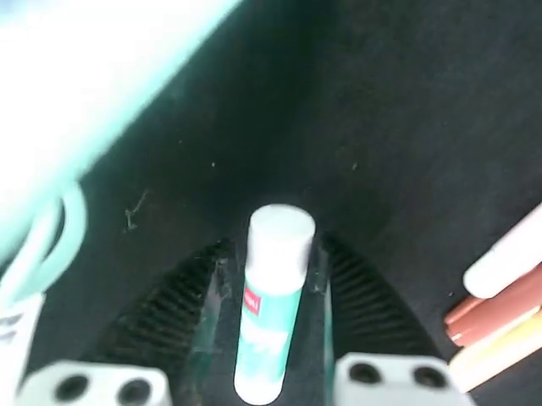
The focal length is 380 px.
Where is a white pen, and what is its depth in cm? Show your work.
Position in the image: (508, 254)
Opposite edges: (498, 240), (527, 272)
Span in the image = √((527 - 498)² + (272 - 240)²) = 43 px
Physical span ≈ 1.5 cm
Depth = focal length × physical span / span in the image = 380 × 1.5 / 43 = 13.3 cm
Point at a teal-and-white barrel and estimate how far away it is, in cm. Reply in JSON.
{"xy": [272, 288], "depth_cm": 11.9}
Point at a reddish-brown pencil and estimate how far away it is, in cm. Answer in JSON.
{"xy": [496, 305], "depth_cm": 14.1}
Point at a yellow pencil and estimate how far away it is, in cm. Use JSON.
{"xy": [500, 347], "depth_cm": 14.8}
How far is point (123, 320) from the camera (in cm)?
9.2
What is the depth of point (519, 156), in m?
0.12
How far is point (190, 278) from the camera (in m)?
0.11
